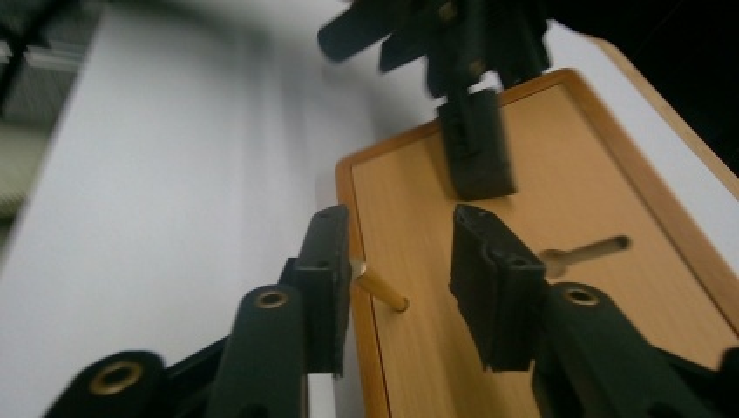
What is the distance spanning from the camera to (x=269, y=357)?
54mm

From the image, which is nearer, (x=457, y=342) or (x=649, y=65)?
(x=457, y=342)

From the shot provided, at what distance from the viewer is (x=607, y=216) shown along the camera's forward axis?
13.6 cm

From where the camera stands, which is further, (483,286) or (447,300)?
(447,300)

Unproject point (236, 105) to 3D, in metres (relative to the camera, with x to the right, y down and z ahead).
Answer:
(-0.075, -0.059, 0.215)

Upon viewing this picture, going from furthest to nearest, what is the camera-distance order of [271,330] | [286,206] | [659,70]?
[659,70]
[286,206]
[271,330]

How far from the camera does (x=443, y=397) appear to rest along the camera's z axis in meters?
0.123

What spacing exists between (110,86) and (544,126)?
8.36 inches

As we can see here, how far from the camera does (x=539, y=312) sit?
0.070 meters

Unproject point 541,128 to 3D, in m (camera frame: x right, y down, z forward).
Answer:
(0.074, -0.035, 0.162)

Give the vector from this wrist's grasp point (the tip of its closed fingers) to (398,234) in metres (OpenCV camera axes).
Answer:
(0.004, 0.005, 0.053)

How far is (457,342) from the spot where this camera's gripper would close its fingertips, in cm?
4.7

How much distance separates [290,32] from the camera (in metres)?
0.273

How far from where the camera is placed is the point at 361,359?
0.147 meters

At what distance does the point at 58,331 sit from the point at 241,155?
0.343ft

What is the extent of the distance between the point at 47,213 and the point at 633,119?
0.461 m

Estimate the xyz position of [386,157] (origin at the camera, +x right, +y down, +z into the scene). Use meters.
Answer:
(0.008, -0.025, 0.187)

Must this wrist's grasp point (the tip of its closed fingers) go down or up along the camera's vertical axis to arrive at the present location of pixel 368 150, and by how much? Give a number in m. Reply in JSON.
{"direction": "up", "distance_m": 0.036}

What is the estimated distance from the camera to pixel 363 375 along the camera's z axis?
14.5cm

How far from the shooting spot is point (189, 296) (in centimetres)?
14.8

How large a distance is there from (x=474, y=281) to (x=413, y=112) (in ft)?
0.658

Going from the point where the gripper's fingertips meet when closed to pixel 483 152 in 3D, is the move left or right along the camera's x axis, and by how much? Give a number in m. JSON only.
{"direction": "right", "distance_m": 0.035}

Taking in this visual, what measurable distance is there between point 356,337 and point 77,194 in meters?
0.130

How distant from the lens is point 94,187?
16.1cm

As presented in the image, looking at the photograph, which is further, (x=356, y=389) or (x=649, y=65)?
(x=649, y=65)

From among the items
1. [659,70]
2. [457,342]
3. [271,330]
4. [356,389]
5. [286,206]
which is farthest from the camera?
[659,70]

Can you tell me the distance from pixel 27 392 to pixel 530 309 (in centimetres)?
14.9
